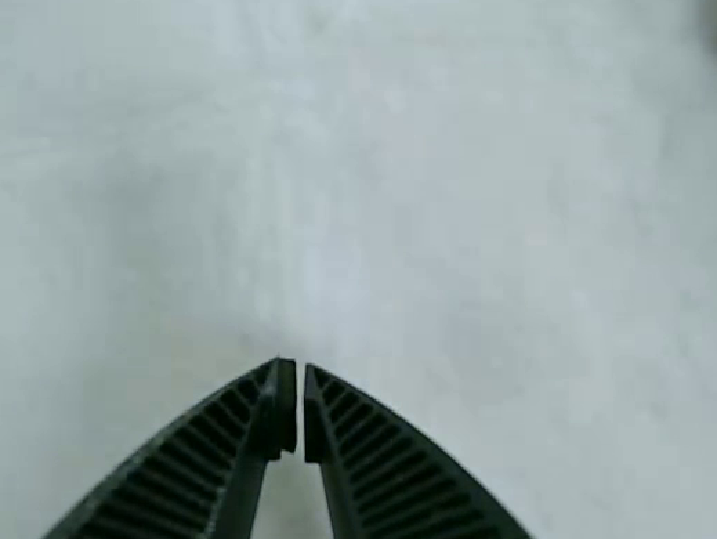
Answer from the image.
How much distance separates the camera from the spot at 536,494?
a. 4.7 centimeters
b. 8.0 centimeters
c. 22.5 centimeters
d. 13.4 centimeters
d
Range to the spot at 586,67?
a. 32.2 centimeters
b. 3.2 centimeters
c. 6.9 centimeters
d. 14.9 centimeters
d
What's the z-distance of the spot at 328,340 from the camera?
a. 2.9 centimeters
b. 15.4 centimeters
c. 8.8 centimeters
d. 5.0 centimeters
b
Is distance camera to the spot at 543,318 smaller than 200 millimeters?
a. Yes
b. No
a
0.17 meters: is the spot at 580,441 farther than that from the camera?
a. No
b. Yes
a
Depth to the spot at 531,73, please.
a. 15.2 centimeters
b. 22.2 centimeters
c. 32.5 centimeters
a
